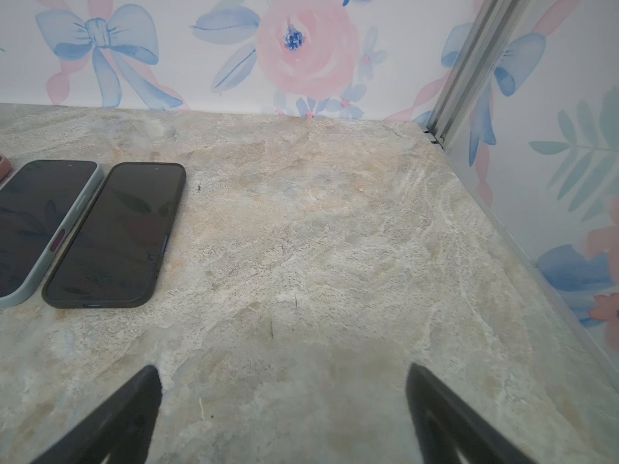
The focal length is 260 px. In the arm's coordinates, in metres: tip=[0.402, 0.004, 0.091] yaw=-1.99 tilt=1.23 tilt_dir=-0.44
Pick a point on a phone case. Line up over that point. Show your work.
Phone case: pixel (26, 289)
Going straight down, the gripper lands at: (272, 424)
Gap right in the picture ≈ -0.175 m
Gap up in the picture ≈ 0.072 m
Picture right, in the arm's axes = (cos(yaw), sin(yaw)) = (cos(-1.99), sin(-1.99)) = (-0.407, -0.913)
Picture up, in the arm's axes = (-sin(yaw), cos(yaw)) = (0.913, -0.407)
Move = gap right × picture right + gap up × picture up = -0.175 × (-0.407, -0.913) + 0.072 × (0.913, -0.407) = (0.137, 0.130) m
New position = tip + move = (0.402, 0.004) + (0.137, 0.130) = (0.539, 0.134) m
Length of the move = √(0.137² + 0.130²) = 0.189 m
Lined up already (within 0.02 m)? 0.189 ≥ 0.02, so no
